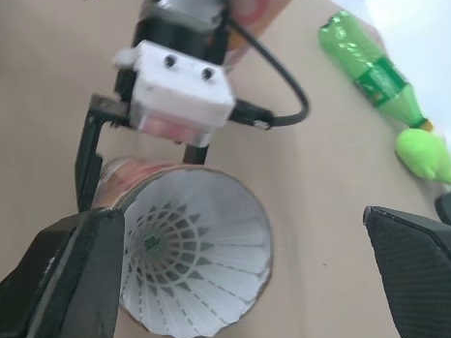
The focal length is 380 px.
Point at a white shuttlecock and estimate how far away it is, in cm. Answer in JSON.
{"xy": [189, 257], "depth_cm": 17.5}
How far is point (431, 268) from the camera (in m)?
0.07
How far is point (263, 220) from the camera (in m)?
0.16
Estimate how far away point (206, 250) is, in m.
0.17
